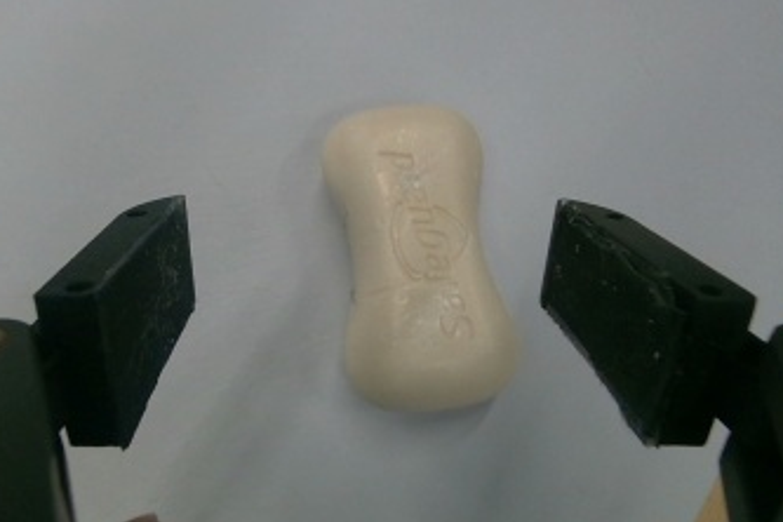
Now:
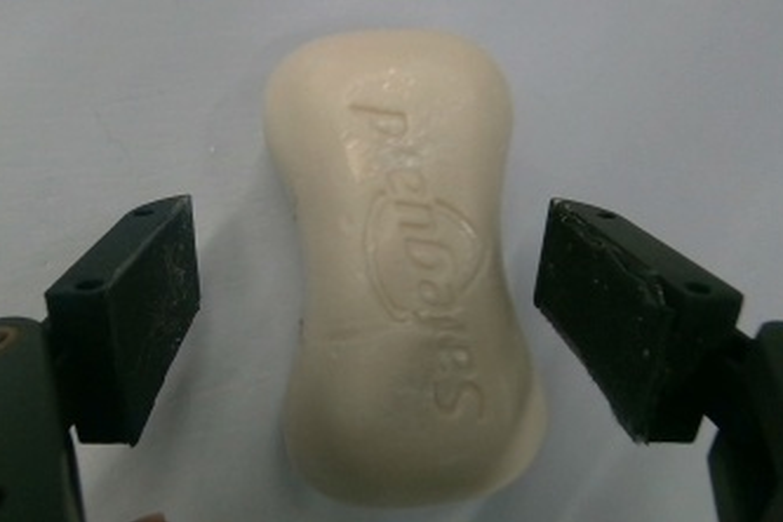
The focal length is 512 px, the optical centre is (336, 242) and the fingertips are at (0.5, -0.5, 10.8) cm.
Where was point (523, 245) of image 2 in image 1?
[509, 244]
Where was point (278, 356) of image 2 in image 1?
[335, 324]
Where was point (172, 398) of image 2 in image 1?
[263, 354]
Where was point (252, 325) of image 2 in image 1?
[317, 304]
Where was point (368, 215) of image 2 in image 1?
[393, 216]
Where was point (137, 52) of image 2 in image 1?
[231, 126]
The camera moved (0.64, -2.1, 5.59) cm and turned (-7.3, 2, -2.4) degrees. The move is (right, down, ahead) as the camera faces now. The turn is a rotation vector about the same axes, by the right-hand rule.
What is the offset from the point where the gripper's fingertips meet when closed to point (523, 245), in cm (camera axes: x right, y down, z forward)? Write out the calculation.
Same point in image 1: (509, 244)
Lens distortion: small
Without the rotation = (509, 244) rotated by (7.3, -2, 2.4) degrees = (492, 186)
Disparity in y = 186 − 245 = -59 px
Pixels from centre = 186 − 242 = -56 px
Depth = (focal length × move down − pixels from centre × move ahead) / disparity = (512 × (-2.1) − (-56) × 5.59) / (-59) = (-1075.2 − (-313.04)) / (-59) = -762.16 / (-59) = 12.9 cm
Right of the camera = (x − centre x) × depth / focal length = (523 − 336) × 12.9 / 512 = 4.7 cm
Down from the camera = (y − centre y) × depth / focal length = (245 − 242) × 12.9 / 512 = 0.1 cm
From the fingertips = (right, down, depth) − fingertips = (4.7, 0.1, 12.9) − (0.5, -0.5, 10.8) = (4.2, 0.6, 2.1) cm
If I closed now, would that point be between the fingertips? no
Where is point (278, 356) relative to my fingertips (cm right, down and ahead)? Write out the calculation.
Same point in image 1: (335, 324)
Lens distortion: small
Without the rotation = (335, 324) rotated by (7.3, -2, 2.4) degrees = (315, 258)
Disparity in y = 258 − 356 = -98 px
Pixels from centre = 258 − 242 = 16 px
Depth = (focal length × move down − pixels from centre × move ahead) / disparity = (512 × (-2.1) − 16 × 5.59) / (-98) = (-1075.2 − 89.44) / (-98) = -1164.64 / (-98) = 11.9 cm
Right of the camera = (x − centre x) × depth / focal length = (278 − 336) × 11.9 / 512 = -1.3 cm
Down from the camera = (y − centre y) × depth / focal length = (356 − 242) × 11.9 / 512 = 2.6 cm
From the fingertips = (right, down, depth) − fingertips = (-1.3, 2.6, 11.9) − (0.5, -0.5, 10.8) = (-1.8, 3.1, 1.1) cm
If I closed now, would that point be between the fingertips? no
